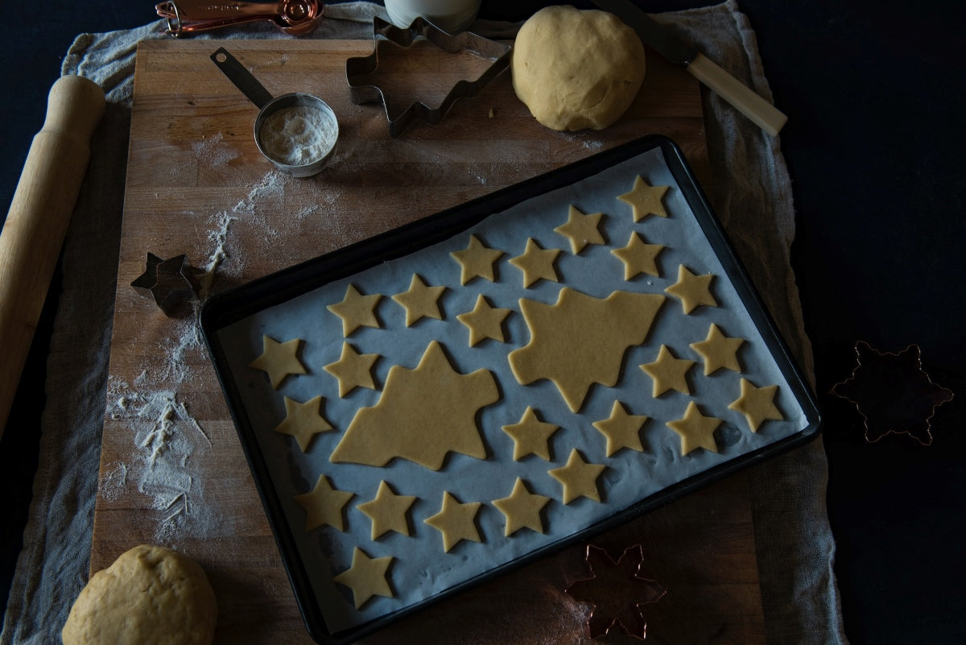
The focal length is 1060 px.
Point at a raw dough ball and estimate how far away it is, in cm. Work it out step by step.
Pixel: (576, 68)
Edges: (513, 56), (642, 79)
Size in pixels = sqrt((642 - 513)**2 + (79 - 56)**2) = 131 px
Real size ~ 10.0 cm
Depth = focal length * real size / size in pixels = 1060 * 10.0 / 131 = 80.9 cm
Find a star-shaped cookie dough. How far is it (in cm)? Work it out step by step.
Pixel: (324, 505)
Edges: (305, 522), (348, 490)
Size in pixels = sqrt((348 - 305)**2 + (522 - 490)**2) = 54 px
Real size ~ 3.7 cm
Depth = focal length * real size / size in pixels = 1060 * 3.7 / 54 = 72.6 cm
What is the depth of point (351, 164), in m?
0.83
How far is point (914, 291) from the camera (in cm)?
88.1
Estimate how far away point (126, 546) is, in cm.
75.2
